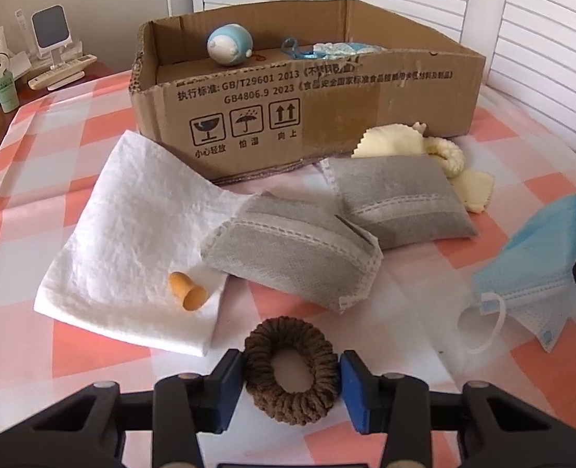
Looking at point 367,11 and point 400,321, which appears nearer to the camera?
point 400,321

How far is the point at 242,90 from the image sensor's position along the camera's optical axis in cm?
21.2

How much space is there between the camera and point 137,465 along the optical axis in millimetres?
128

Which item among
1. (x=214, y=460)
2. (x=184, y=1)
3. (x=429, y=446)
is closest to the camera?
(x=429, y=446)

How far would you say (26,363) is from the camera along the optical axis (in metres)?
0.158

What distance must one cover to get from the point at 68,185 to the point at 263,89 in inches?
6.47

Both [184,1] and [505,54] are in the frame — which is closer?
[505,54]

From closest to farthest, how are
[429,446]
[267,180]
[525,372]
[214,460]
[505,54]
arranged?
[429,446]
[214,460]
[525,372]
[267,180]
[505,54]

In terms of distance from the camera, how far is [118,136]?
310mm

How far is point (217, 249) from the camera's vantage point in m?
0.193

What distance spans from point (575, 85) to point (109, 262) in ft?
1.666

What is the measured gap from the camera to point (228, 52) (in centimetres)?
35.7

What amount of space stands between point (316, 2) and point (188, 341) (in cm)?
41.6

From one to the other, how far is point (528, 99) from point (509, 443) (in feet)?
1.622

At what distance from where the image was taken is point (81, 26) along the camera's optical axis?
74.4cm

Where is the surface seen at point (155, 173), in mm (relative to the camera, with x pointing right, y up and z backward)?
(-75, 35, -210)

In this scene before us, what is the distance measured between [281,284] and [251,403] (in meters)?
0.054

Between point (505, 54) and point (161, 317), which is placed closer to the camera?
point (161, 317)

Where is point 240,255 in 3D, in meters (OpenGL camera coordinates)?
(-0.023, -0.010, -0.186)

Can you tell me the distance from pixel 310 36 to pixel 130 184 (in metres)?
0.337

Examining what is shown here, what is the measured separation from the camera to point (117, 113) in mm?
344

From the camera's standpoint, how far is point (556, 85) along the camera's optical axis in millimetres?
371

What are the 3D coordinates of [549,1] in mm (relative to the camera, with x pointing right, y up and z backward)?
(304, 284, -319)
